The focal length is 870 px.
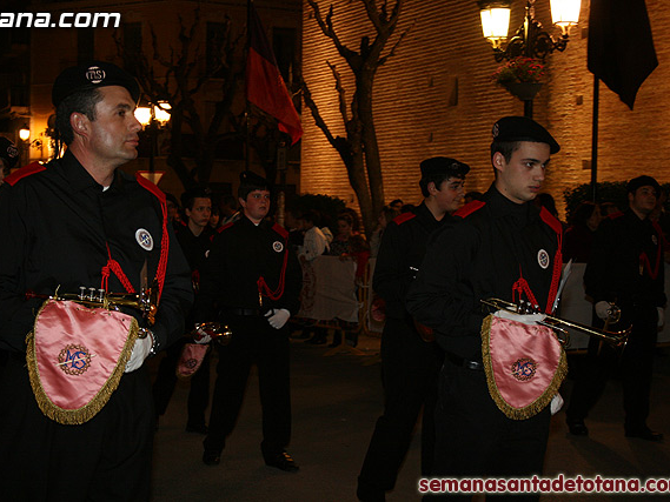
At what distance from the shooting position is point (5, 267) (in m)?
3.31

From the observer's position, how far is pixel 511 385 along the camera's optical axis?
3.91m

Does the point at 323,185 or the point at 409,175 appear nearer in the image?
the point at 409,175

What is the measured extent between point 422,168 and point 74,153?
3.35 m

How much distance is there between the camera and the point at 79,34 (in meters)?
48.3

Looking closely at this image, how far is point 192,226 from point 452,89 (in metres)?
14.7

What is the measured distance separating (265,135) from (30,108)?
18.8 meters

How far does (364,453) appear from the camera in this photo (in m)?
7.62

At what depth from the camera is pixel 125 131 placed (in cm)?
361

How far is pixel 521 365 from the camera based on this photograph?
3.92 metres

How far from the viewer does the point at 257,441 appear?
795 cm

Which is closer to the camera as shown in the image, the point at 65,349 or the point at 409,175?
the point at 65,349

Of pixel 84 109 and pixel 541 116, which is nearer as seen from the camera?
pixel 84 109

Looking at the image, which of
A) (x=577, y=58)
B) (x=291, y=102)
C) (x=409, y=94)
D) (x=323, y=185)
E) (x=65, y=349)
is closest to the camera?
(x=65, y=349)

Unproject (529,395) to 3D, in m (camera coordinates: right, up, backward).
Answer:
(0.88, -0.65, -3.93)

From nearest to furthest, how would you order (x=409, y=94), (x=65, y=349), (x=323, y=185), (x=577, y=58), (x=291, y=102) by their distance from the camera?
(x=65, y=349), (x=291, y=102), (x=577, y=58), (x=409, y=94), (x=323, y=185)

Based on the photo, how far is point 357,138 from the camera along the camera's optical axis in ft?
68.3

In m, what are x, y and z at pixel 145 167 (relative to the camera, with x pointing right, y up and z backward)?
(-10.67, 4.70, -48.67)

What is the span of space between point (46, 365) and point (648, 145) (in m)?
16.0

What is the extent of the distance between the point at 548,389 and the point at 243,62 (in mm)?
32366

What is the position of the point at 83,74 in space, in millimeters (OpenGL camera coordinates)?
(-1050, 736, -3601)

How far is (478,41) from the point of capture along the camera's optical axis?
21553 mm

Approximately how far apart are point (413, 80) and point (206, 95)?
81.2ft
